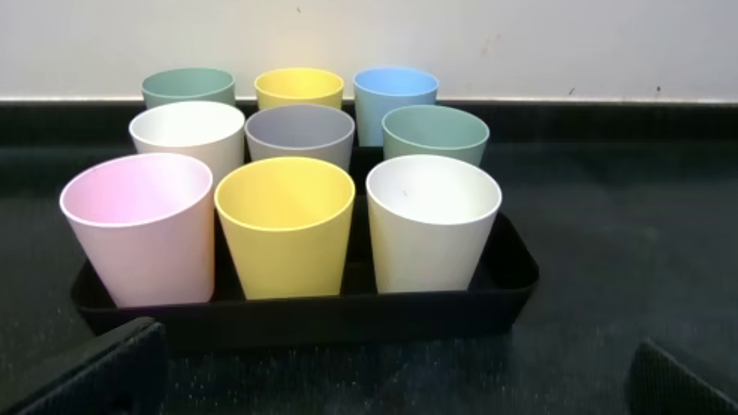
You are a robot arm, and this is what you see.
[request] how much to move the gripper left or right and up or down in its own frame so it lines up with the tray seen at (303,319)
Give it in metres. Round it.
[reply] 0.05 metres left, 0.10 metres down
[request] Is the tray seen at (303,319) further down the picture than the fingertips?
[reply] no
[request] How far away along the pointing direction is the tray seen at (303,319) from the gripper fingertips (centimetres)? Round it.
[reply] 14 centimetres
